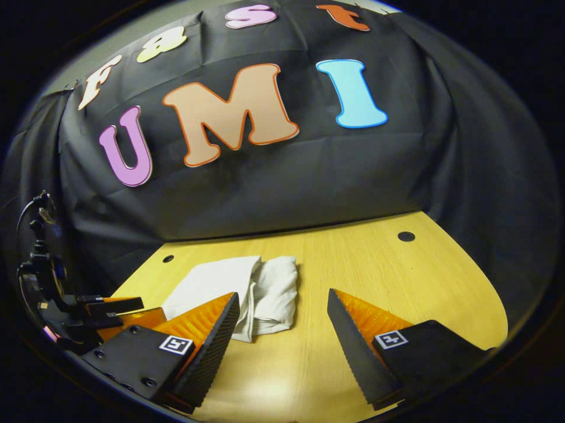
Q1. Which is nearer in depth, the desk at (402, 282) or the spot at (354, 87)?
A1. The desk at (402, 282) is the nearer one.

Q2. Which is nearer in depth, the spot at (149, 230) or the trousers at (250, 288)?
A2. The trousers at (250, 288) is the nearer one.

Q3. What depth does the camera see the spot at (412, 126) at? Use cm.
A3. Around 42.7 centimetres.

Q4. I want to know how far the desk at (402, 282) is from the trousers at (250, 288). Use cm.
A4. Just about 33.2 centimetres.

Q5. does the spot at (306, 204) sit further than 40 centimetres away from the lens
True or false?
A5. True

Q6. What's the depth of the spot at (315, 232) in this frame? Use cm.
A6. Approximately 63.1 centimetres.

